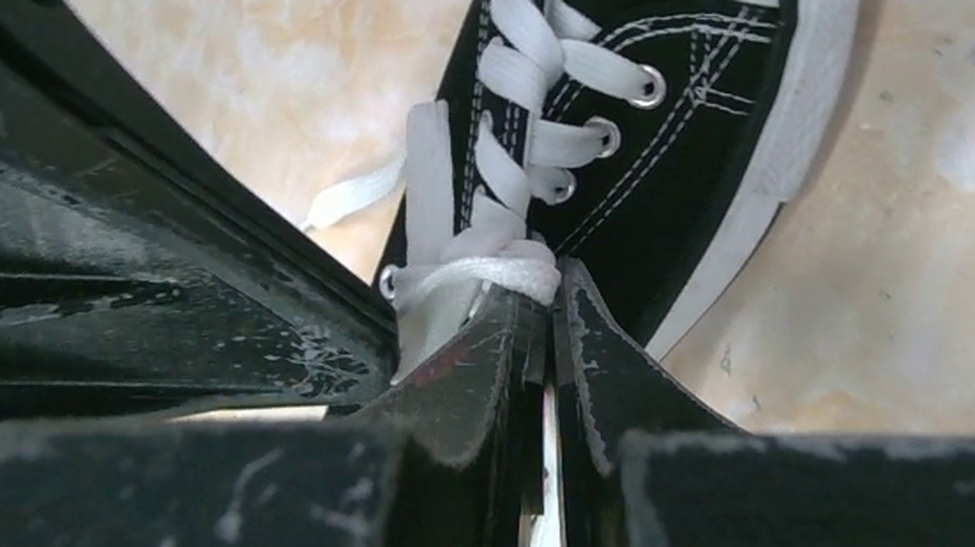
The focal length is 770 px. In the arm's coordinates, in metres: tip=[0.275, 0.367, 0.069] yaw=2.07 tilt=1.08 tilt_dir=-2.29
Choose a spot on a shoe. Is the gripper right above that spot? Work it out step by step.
Shoe: pixel (613, 142)
Spot straight below the gripper: (664, 269)
Offset right in the image ≈ 0.003 m
Offset up in the image ≈ 0.029 m
Image right, in the arm's axes = (cos(yaw), sin(yaw)) = (cos(2.07), sin(2.07)) = (-0.479, 0.878)
Image up, in the arm's axes = (-sin(yaw), cos(yaw)) = (-0.878, -0.479)
Move = offset right × image right + offset up × image up = 0.003 × (-0.479, 0.878) + 0.029 × (-0.878, -0.479) = (-0.027, -0.011) m
Target = tip + move = (0.275, 0.367) + (-0.027, -0.011) = (0.248, 0.356) m
Length of the move = √((-0.027)² + (-0.011)²) = 0.029 m
Lined up (within 0.02 m)? 0.029 ≥ 0.02, so no
